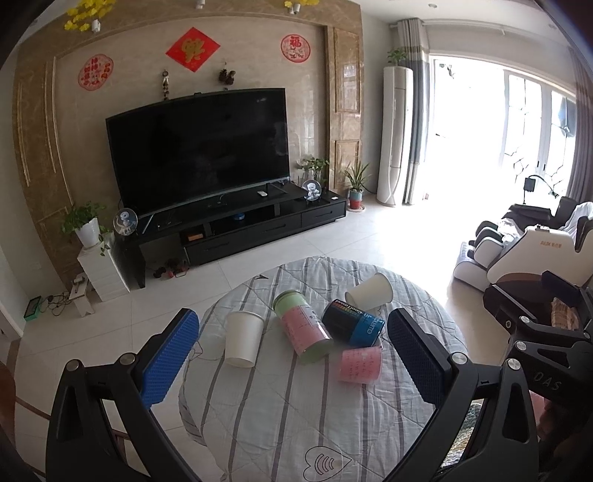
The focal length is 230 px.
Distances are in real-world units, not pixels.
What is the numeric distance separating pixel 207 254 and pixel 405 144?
239.9 cm

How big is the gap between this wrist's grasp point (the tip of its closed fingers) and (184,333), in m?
0.063

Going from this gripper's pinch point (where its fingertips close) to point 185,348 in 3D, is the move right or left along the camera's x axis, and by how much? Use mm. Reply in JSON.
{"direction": "left", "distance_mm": 50}

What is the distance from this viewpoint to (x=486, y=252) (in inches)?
47.81

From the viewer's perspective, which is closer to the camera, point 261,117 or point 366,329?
point 366,329

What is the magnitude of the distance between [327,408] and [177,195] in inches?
68.22

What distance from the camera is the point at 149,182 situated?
4.647ft

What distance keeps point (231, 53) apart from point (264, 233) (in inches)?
63.15

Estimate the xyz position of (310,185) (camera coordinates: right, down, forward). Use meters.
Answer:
(0.178, -0.537, 2.067)

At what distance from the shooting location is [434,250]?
1827 mm

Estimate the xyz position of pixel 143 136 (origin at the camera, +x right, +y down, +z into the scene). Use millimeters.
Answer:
(-1033, -751, 1229)

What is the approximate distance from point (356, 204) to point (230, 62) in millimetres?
1978

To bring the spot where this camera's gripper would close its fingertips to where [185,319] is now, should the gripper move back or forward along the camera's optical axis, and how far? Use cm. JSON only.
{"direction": "back", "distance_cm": 3.4}

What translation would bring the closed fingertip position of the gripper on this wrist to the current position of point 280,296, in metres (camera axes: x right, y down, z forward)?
(-0.022, 0.067, 0.308)

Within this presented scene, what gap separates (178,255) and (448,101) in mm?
4141

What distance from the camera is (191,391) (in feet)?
1.027

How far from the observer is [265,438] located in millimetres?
250

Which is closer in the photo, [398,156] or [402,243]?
[402,243]

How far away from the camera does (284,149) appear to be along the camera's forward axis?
1.878 metres

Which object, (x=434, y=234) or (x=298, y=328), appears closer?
(x=298, y=328)

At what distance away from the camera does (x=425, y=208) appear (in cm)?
259.4

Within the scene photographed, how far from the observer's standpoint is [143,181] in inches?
54.69

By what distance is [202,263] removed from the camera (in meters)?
1.732

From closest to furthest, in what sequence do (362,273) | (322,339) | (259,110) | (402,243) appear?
(322,339) → (362,273) → (259,110) → (402,243)

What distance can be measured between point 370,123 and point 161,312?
2.830 m

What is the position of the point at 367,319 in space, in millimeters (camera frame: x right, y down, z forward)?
(136, 135, 375)

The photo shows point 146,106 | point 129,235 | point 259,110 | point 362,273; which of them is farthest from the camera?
point 259,110
